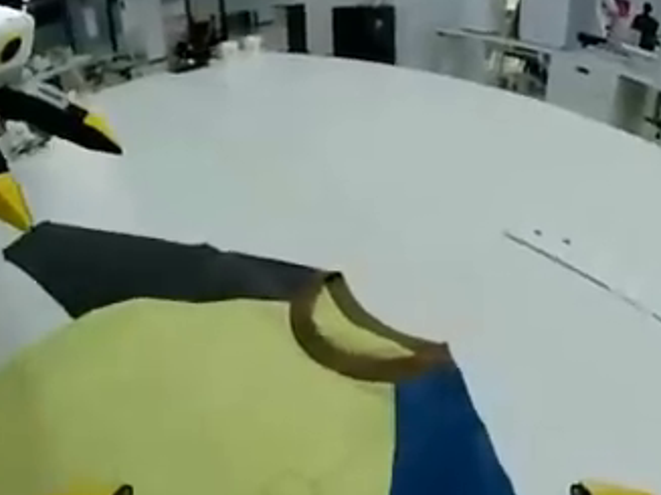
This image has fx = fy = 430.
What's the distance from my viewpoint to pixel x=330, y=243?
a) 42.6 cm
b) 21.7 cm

a

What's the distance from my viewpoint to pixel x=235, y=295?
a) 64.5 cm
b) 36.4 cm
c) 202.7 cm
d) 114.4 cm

b

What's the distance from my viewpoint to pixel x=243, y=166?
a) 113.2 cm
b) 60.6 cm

b

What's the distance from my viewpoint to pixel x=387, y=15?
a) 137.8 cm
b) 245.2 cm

b

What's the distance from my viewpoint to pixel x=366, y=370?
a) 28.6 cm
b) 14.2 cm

a

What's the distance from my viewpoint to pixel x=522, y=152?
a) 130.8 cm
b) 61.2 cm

b

